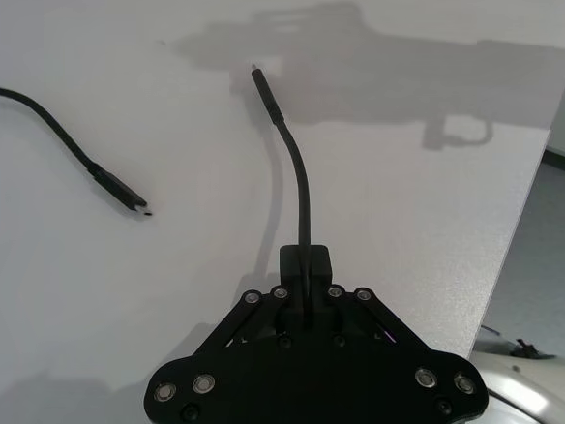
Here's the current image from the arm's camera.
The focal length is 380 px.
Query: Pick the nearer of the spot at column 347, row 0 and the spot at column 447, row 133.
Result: the spot at column 447, row 133
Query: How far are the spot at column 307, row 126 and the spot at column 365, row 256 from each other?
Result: approx. 8.8 cm
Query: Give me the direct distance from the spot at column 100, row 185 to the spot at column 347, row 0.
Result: approx. 23.2 cm
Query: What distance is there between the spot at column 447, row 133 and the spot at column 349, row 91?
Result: approx. 7.0 cm
